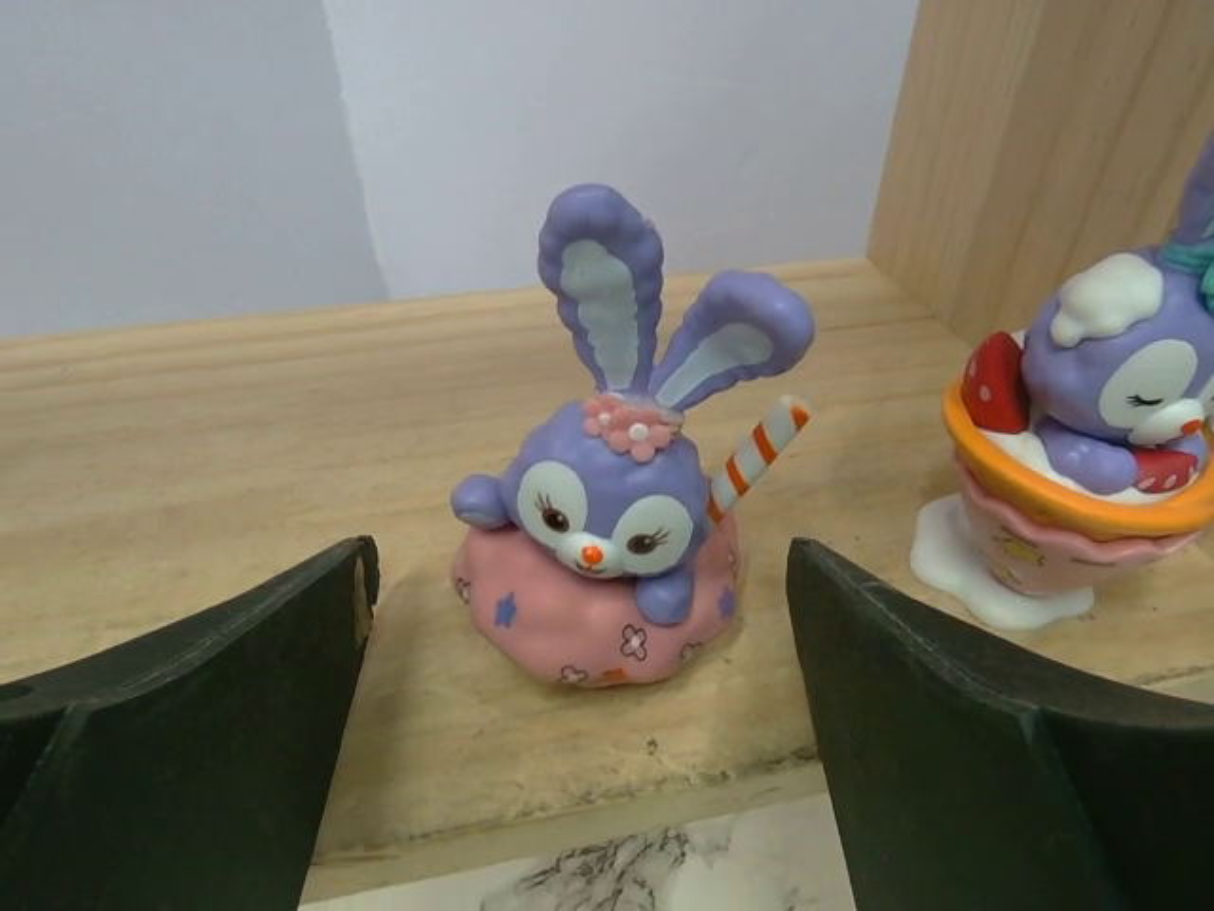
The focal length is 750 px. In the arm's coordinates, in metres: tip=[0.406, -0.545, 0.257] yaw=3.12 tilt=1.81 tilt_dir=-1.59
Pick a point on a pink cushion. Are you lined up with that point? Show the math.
Pink cushion: at (570, 619)
Spot straight below the gripper: (582, 615)
Error right in the picture ≈ -0.002 m
Error up in the picture ≈ -0.023 m
Picture right, in the arm's axes = (cos(yaw), sin(yaw)) = (cos(3.12), sin(3.12)) = (-1.000, 0.022)
Picture up, in the arm's axes = (-sin(yaw), cos(yaw)) = (-0.022, -1.000)
Move = error right * picture right + error up * picture up = -0.002 * (-1.000, 0.022) + (-0.023) * (-0.022, -1.000) = (0.003, 0.023) m
Goal = tip + move = (0.406, -0.545) + (0.003, 0.023) = (0.409, -0.522) m
Length of the move = sqrt(0.003^2 + 0.023^2) = 0.023 m
Lined up (within 0.02 m)? 0.023 >= 0.02, so no
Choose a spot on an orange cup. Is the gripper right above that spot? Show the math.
Orange cup: at (1048, 488)
Spot straight below the gripper: (582, 615)
Error right in the picture ≈ 0.079 m
Error up in the picture ≈ -0.010 m, ignoring height (the point only appears above the landing spot because of the viewpoint)
Picture right, in the arm's axes = (cos(yaw), sin(yaw)) = (cos(3.12), sin(3.12)) = (-1.000, 0.022)
Picture up, in the arm's axes = (-sin(yaw), cos(yaw)) = (-0.022, -1.000)
Move = error right * picture right + error up * picture up = 0.079 * (-1.000, 0.022) + (-0.010) * (-0.022, -1.000) = (-0.079, 0.012) m
Goal = tip + move = (0.406, -0.545) + (-0.079, 0.012) = (0.327, -0.533) m
Length of the move = sqrt((-0.079)^2 + 0.012^2) = 0.080 m
Lined up (within 0.02 m)? 0.080 >= 0.02, so no
